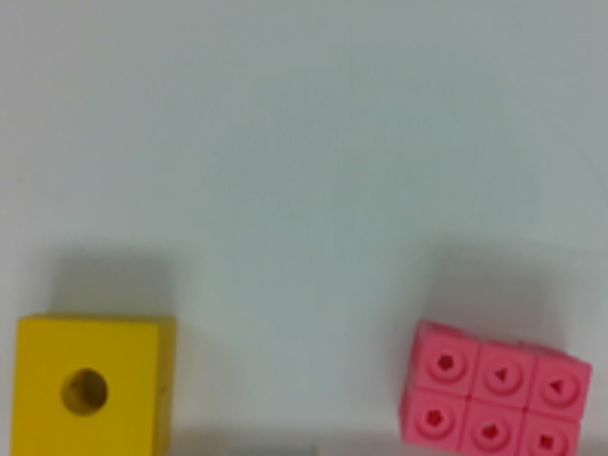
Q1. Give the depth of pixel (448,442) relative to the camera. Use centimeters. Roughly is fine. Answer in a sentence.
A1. From where the picture was taken, pixel (448,442) is about 32 centimeters away.

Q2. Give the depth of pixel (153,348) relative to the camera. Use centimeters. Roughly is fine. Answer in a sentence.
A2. From where the picture was taken, pixel (153,348) is about 33 centimeters away.

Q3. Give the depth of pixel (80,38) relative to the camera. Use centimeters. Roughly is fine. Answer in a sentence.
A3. From where the picture was taken, pixel (80,38) is about 36 centimeters away.

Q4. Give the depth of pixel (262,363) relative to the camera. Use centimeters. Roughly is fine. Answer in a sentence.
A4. From where the picture was taken, pixel (262,363) is about 36 centimeters away.

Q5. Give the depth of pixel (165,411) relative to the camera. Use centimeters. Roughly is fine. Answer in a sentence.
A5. From where the picture was taken, pixel (165,411) is about 35 centimeters away.

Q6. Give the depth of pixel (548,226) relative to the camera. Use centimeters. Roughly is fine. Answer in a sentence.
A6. From where the picture was taken, pixel (548,226) is about 35 centimeters away.

